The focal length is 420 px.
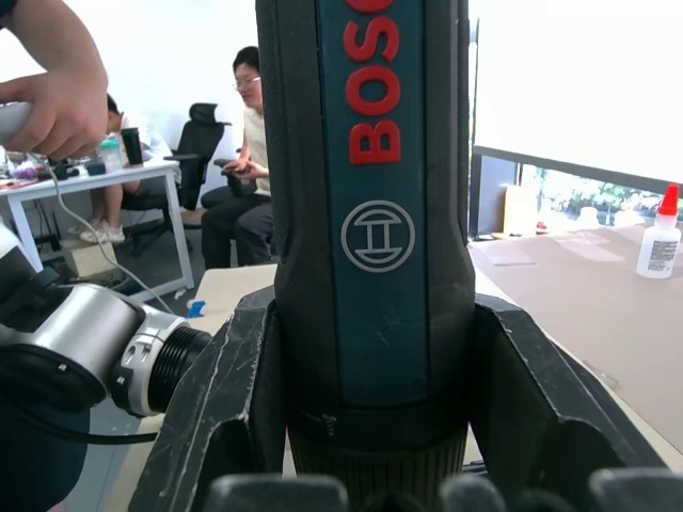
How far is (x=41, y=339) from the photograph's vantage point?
238mm

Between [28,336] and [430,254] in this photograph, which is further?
[28,336]

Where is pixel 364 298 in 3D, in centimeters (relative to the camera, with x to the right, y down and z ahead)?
(0.3, 0.8, 6.9)

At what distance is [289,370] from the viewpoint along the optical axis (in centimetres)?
7.8

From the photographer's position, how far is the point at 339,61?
6.1 centimetres

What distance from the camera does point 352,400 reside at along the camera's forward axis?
7.4cm

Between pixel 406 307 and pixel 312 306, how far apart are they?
0.016 metres

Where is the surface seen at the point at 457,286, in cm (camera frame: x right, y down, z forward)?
(1.9, 0.6, 7.1)

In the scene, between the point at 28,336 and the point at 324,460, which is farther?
the point at 28,336

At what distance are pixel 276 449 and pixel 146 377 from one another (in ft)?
0.715

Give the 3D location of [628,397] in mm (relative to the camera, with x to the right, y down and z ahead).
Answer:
(229, 118, 336)

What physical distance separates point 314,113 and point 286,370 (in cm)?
4.6

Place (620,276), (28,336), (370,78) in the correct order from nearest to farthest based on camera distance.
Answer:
1. (370,78)
2. (28,336)
3. (620,276)

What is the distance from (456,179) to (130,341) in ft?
0.863

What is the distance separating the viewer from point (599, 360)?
0.382m

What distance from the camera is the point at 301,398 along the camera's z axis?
3.04 inches

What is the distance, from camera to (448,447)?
0.079 metres

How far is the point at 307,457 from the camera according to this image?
8.2 cm

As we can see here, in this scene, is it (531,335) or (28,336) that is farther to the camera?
(28,336)

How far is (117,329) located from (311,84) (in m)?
0.260

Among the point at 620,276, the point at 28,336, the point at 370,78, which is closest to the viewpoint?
the point at 370,78

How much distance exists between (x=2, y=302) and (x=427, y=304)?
0.906 ft

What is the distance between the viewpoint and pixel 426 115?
6.3 cm
